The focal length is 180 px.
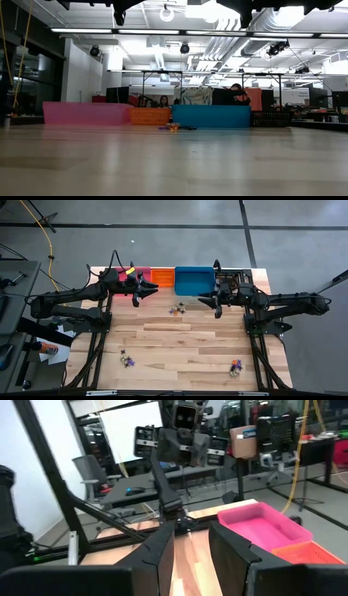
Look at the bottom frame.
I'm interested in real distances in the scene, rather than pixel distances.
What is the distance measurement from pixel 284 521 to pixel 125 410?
10.171 feet

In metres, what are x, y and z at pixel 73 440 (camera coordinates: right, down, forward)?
(-1.900, -1.038, 3.196)

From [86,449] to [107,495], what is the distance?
275.6cm

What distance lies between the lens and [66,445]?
9.986ft

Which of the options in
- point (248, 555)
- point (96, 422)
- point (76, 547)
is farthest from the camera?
point (96, 422)

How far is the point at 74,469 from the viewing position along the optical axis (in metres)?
3.138

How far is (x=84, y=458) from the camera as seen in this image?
2694mm

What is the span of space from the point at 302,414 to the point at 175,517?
7.396 feet

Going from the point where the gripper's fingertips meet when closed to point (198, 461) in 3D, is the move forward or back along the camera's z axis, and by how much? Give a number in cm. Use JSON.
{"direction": "forward", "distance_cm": 22.7}

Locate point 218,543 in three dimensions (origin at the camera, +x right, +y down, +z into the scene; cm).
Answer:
(2.0, 2.3, 8.8)

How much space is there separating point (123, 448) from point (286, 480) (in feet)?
10.022

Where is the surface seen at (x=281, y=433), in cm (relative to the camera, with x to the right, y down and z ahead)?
(123.2, -75.7, 207.3)

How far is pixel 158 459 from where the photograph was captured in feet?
1.083

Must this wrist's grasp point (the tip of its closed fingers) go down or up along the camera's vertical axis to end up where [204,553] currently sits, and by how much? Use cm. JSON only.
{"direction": "down", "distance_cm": 16.0}

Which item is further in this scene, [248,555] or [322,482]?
[322,482]

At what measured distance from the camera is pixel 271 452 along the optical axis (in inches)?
84.63

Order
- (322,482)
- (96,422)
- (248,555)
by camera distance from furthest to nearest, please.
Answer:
(96,422)
(322,482)
(248,555)

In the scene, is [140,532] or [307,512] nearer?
[140,532]

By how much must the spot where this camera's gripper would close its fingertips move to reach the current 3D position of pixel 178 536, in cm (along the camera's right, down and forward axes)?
(-0.8, 13.2, 58.0)

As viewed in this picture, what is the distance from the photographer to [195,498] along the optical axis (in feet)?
10.771

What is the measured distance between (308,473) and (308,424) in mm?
1430

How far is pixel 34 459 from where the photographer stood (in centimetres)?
257.9

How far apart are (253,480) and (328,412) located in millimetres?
1993

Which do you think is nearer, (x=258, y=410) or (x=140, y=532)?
(x=140, y=532)

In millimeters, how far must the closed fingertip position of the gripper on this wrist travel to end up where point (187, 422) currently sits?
290

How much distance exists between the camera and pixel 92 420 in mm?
3236

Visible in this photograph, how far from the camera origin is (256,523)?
26.25 inches
